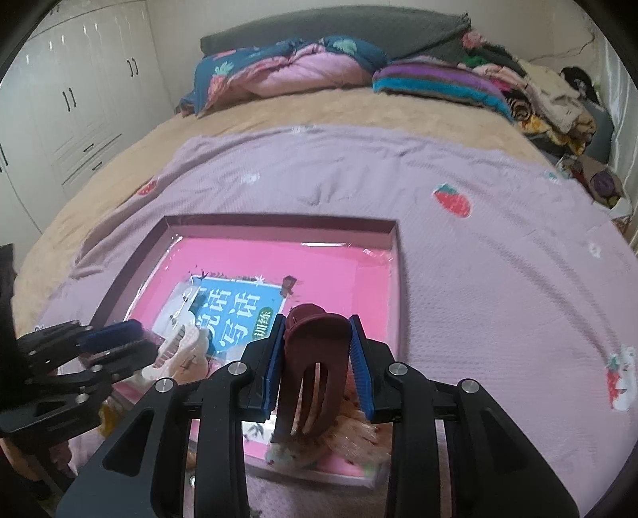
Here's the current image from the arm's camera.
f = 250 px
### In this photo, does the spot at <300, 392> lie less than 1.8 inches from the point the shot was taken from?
No

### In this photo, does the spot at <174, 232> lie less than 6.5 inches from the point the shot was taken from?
No

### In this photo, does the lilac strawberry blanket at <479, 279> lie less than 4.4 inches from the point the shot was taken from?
No

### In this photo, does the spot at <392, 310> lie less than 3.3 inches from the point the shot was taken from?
No

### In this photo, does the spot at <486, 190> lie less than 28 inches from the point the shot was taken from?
Yes

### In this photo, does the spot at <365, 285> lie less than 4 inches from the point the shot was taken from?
No

